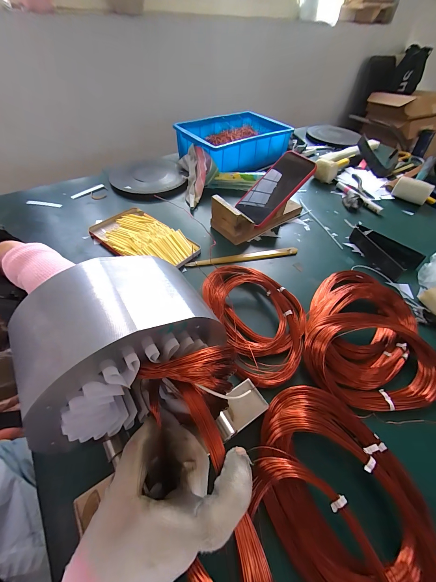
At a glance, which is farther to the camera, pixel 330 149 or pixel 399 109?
pixel 399 109

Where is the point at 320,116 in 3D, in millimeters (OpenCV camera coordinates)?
(552, -942, 1324)

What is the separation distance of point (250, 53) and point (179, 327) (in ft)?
4.025

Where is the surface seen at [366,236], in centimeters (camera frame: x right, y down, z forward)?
(29.0, -10.7, 47.8)

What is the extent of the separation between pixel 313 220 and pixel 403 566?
1.705 ft

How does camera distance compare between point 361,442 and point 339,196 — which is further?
point 339,196

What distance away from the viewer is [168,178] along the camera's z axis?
0.616m

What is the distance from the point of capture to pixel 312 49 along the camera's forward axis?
3.660ft

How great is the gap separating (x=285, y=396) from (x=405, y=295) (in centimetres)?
29.9

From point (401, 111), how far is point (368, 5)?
1.674 feet

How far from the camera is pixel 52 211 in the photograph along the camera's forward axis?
21.70 inches

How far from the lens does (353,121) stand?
139.7 centimetres

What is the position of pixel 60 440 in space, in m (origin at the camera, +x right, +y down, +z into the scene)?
(-0.110, 0.104, 0.172)

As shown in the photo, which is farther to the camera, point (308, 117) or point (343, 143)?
point (308, 117)

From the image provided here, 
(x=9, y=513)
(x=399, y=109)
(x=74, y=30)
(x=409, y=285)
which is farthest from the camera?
(x=399, y=109)

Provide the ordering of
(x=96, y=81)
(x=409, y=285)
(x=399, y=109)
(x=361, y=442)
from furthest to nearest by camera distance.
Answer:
(x=399, y=109) > (x=96, y=81) > (x=409, y=285) > (x=361, y=442)

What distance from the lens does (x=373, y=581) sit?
195 millimetres

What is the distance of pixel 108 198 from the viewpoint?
22.76 inches

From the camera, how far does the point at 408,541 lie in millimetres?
201

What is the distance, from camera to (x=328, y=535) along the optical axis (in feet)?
0.714

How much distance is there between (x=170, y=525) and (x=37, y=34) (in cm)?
112.0

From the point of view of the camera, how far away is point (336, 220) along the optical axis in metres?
0.547

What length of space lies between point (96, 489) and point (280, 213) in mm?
518
